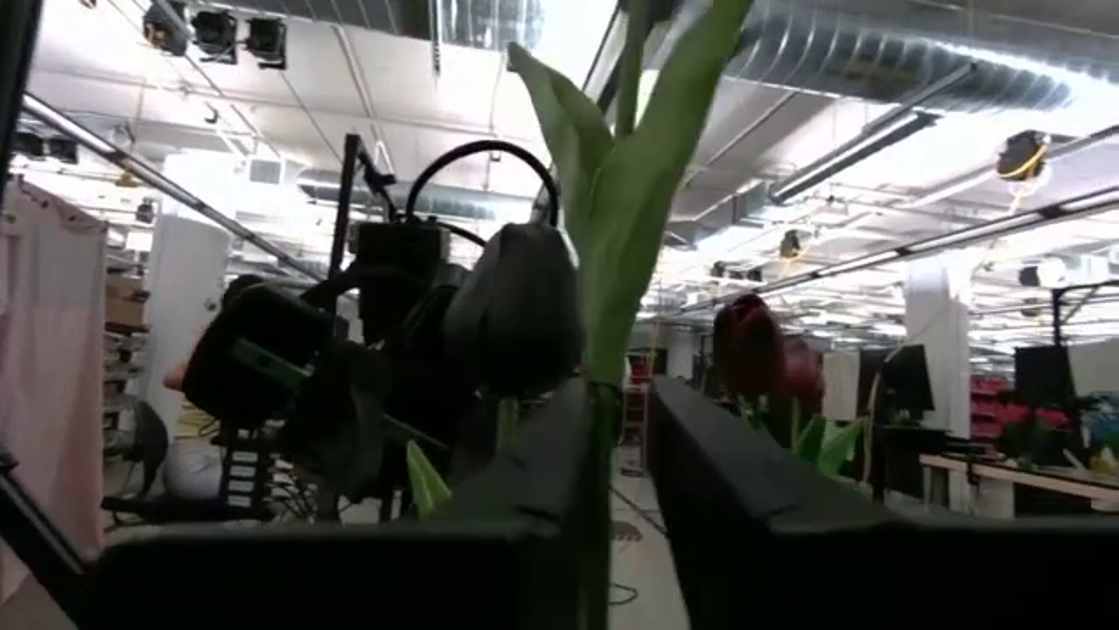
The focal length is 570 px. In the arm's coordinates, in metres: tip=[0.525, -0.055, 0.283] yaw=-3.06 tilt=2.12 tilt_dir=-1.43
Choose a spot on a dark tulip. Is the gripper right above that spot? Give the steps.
Dark tulip: pixel (511, 305)
Spot straight below the gripper: (611, 408)
Offset right in the image ≈ -0.025 m
Offset up in the image ≈ 0.027 m
Image right, in the arm's axes = (cos(yaw), sin(yaw)) = (cos(-3.06), sin(-3.06)) = (-0.997, -0.082)
Image up, in the arm's axes = (-sin(yaw), cos(yaw)) = (0.082, -0.997)
Move = offset right · image right + offset up · image up = -0.025 · (-0.997, -0.082) + 0.027 · (0.082, -0.997) = (0.027, -0.025) m
Target = tip + move = (0.525, -0.055) + (0.027, -0.025) = (0.552, -0.080) m
Length of the move = √(0.027² + (-0.025)²) = 0.037 m
Lined up (within 0.02 m)? 0.037 ≥ 0.02, so no
